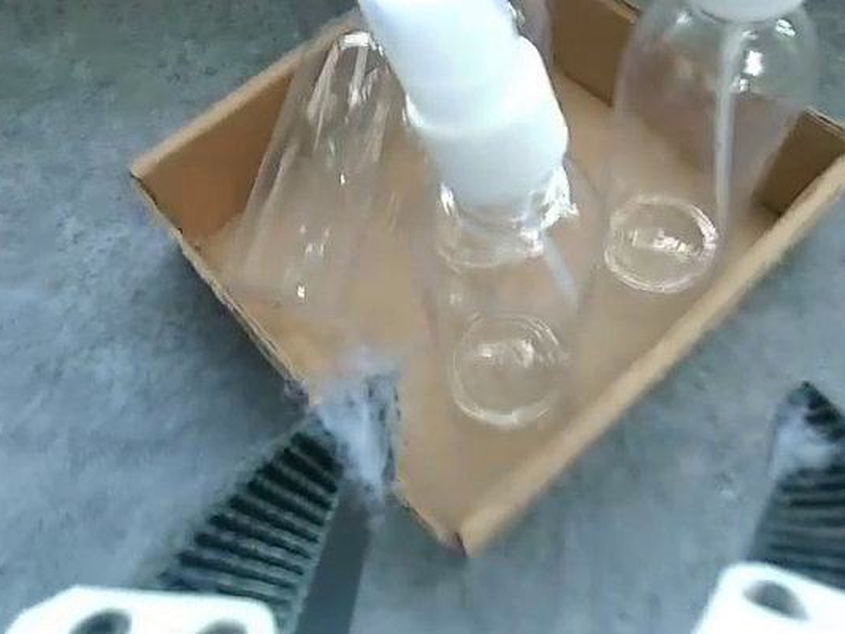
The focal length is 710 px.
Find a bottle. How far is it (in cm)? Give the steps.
Position in the image: (715, 84)
Edges: (618, 78), (805, 104)
Span in the image = sqrt((805 - 618)^2 + (104 - 78)^2) = 189 px
Physical span: about 4.3 cm
Depth = focal length * physical span / span in the image = 710 * 4.3 / 189 = 16.2 cm
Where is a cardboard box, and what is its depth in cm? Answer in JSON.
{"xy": [470, 476], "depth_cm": 20.4}
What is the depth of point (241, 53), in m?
0.298
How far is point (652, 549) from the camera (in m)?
0.193
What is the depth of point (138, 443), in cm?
22.5
